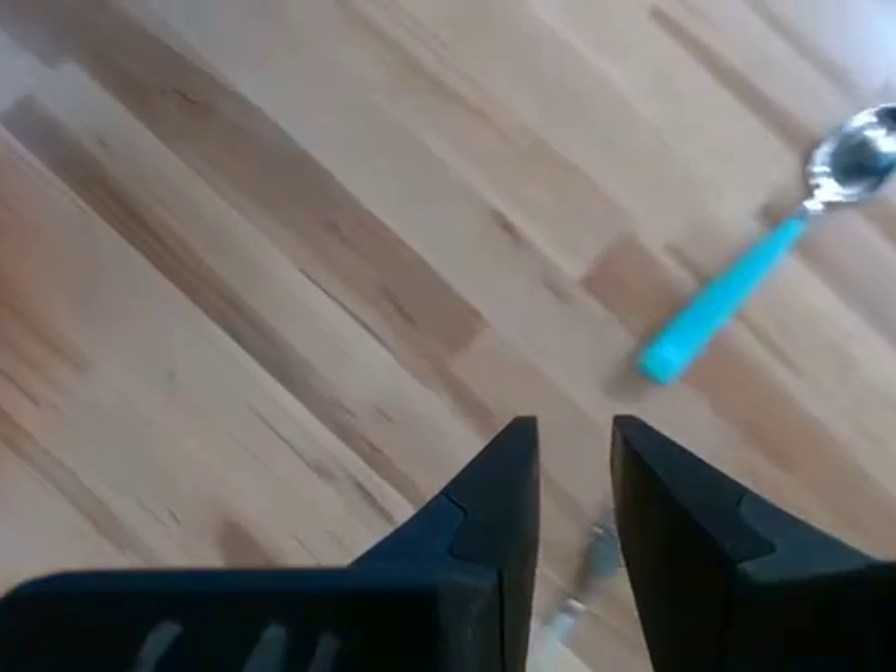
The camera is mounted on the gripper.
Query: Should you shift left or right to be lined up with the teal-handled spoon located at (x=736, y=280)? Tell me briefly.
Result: Relative to my fingers, the teal-handled spoon located at (x=736, y=280) is on my right.
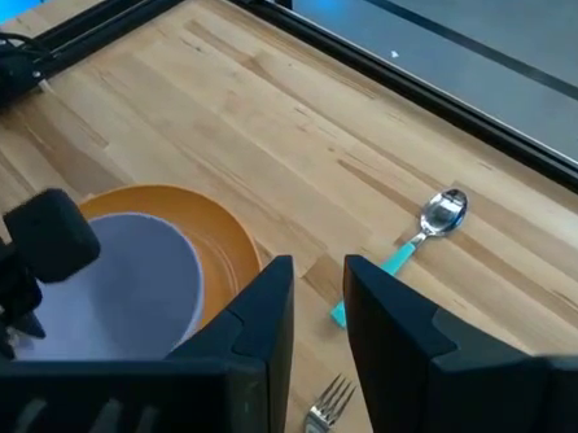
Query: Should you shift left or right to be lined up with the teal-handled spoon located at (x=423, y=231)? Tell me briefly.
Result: Relative to my fingers, the teal-handled spoon located at (x=423, y=231) is on my right.
